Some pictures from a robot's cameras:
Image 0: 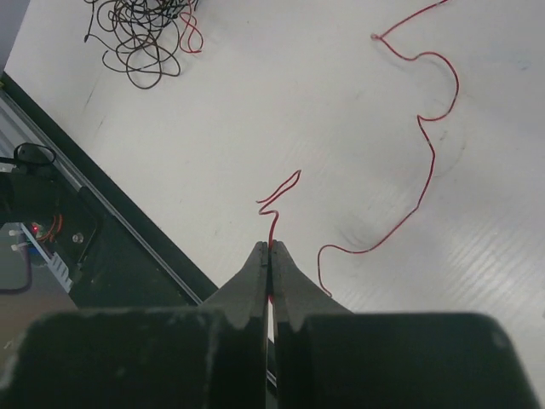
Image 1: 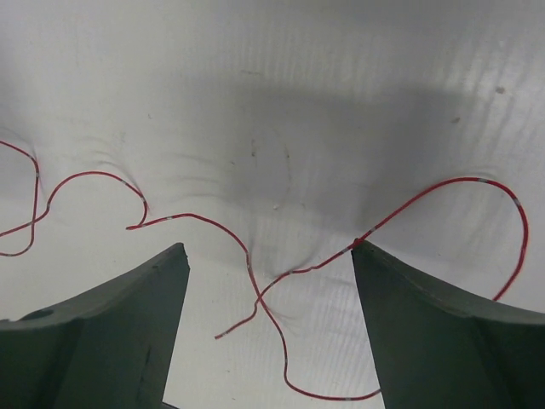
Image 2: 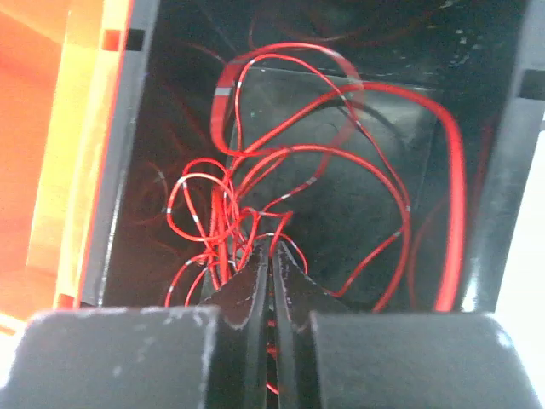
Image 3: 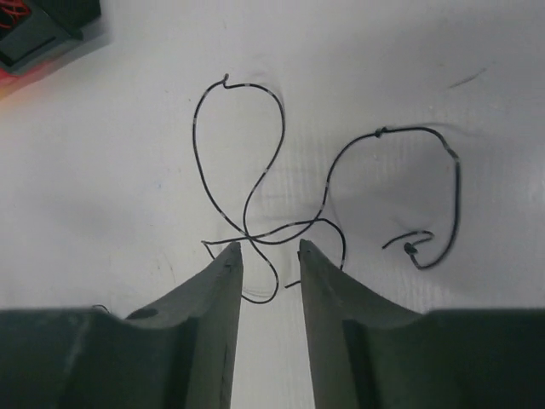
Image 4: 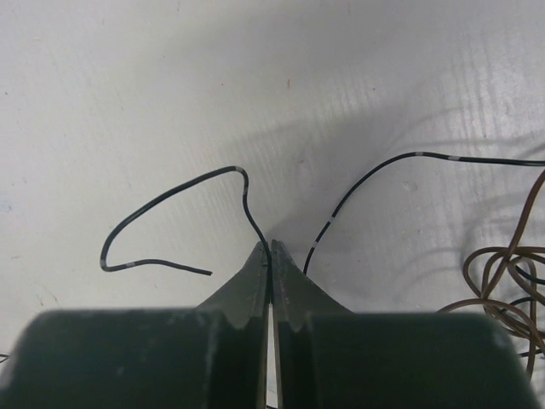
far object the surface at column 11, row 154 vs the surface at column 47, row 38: The surface at column 11, row 154
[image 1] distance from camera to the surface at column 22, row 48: 18 centimetres
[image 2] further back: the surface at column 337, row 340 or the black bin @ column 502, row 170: The black bin @ column 502, row 170
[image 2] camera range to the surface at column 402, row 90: 15 centimetres
